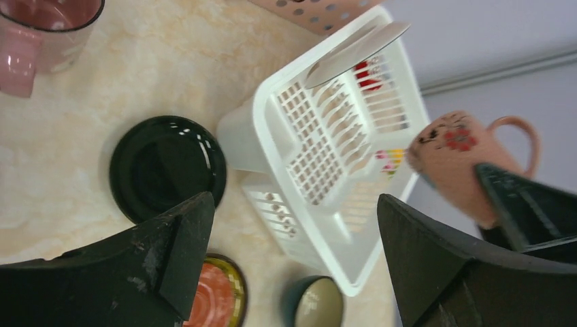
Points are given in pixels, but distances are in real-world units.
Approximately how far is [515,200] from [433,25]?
0.533 meters

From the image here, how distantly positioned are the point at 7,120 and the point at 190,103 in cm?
19.2

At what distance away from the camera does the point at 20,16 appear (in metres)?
0.287

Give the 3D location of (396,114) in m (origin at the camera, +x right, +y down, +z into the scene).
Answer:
(0.233, -0.110, 0.663)

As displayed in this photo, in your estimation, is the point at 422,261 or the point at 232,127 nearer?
the point at 422,261

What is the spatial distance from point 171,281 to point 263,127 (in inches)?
9.08

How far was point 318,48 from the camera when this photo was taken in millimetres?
391

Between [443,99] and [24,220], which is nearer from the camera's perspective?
[24,220]

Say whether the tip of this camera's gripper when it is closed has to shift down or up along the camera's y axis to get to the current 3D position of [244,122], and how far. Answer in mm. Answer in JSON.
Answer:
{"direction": "up", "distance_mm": 69}

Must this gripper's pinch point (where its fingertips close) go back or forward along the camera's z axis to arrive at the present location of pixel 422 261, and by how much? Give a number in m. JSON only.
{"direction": "back", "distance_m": 0.053}

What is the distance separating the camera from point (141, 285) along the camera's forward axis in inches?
3.19

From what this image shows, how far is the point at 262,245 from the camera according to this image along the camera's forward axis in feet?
1.594

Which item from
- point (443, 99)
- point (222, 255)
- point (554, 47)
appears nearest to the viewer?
point (222, 255)

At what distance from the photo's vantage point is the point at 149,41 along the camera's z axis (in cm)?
38.1

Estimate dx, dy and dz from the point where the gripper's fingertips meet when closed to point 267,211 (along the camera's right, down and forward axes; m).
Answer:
(-0.038, 0.051, 0.286)

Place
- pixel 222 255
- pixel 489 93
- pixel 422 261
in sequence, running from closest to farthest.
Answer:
pixel 422 261, pixel 222 255, pixel 489 93

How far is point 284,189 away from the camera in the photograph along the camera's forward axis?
0.331 metres

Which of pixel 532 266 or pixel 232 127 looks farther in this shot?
pixel 232 127

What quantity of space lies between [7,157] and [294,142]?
0.307 meters

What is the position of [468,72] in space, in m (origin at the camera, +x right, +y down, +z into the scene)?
(0.477, -0.248, 0.794)

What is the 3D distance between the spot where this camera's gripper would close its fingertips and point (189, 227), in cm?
5.3

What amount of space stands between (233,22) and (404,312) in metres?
0.483

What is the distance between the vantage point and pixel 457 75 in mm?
813

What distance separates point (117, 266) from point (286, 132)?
1.120ft

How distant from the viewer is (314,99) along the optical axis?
1.913 ft

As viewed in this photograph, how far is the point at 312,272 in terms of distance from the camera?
0.565 meters

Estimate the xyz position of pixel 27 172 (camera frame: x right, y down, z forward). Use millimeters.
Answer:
(-265, 8, 290)
